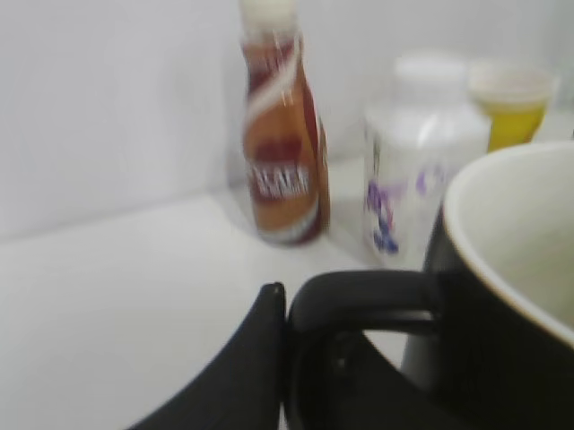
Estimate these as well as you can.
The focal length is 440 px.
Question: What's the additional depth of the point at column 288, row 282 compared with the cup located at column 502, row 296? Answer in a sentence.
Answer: The depth of the point at column 288, row 282 minus the depth of the cup located at column 502, row 296 comes out to 21.1 cm.

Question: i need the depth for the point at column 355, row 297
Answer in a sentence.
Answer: From where the picture was taken, the point at column 355, row 297 is about 7.8 cm away.

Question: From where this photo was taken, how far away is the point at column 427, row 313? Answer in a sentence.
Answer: From the viewpoint of this photo, the point at column 427, row 313 is 7.4 cm away.

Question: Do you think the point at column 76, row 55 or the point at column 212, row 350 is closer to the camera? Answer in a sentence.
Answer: Looking at the point at column 76, row 55 and the point at column 212, row 350, what sits nearer the lens is the point at column 212, row 350.

